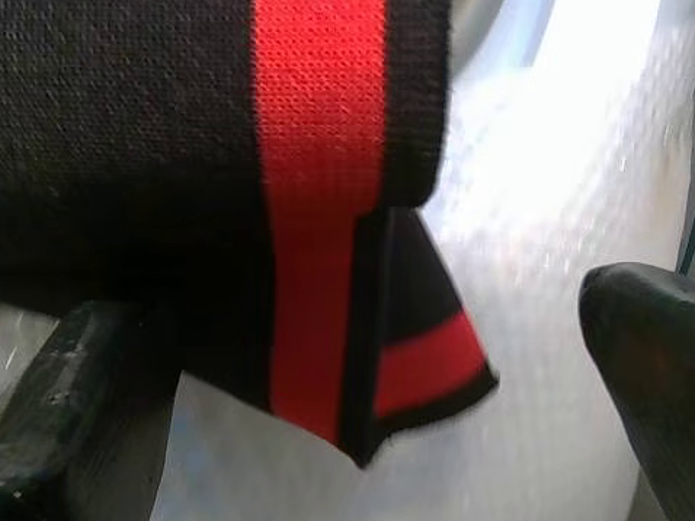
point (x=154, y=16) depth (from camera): 69 mm
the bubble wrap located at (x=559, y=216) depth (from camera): 208 mm
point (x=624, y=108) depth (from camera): 229 mm
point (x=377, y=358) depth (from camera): 93 mm
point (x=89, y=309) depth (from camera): 77 mm
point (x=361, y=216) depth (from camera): 71 mm
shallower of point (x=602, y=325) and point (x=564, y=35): point (x=602, y=325)
